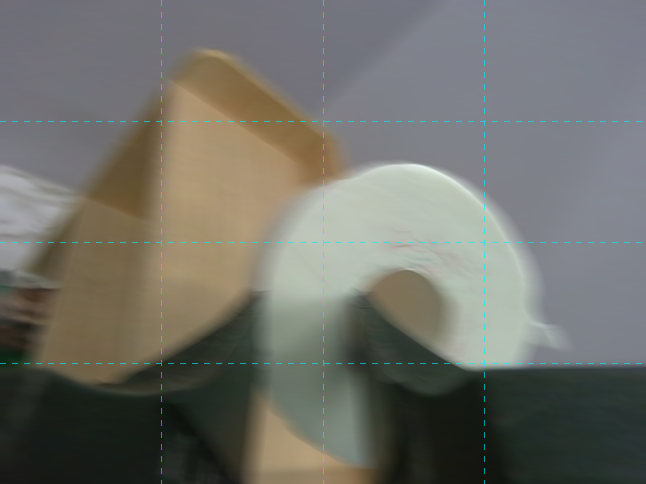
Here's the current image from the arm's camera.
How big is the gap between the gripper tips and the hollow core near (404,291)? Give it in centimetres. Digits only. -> 4
